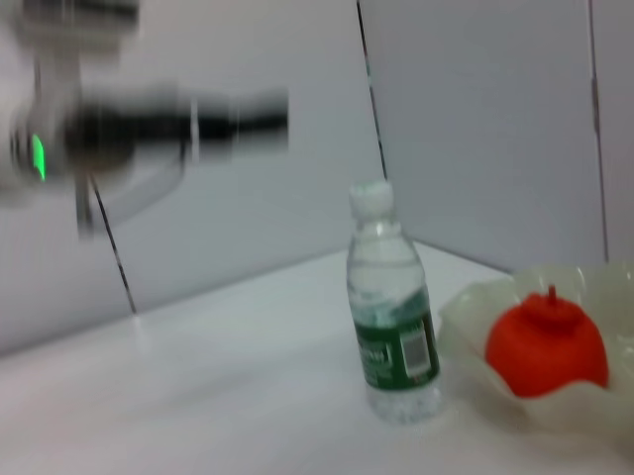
<question>What's the z-distance of the plate at (476, 318) from the camera?</question>
<answer>19.9 inches</answer>
<question>Range to pixel (366, 123)?</question>
<answer>33.9 inches</answer>
<question>Taking depth into account, what's the distance between pixel (216, 58) and the plate at (476, 318)?</question>
<answer>18.9 inches</answer>
<question>Quick one: pixel (191, 237) nearer the lens than pixel (465, 113)?</question>
<answer>no</answer>
<question>the depth at pixel (495, 290)?</question>
<answer>20.7 inches</answer>
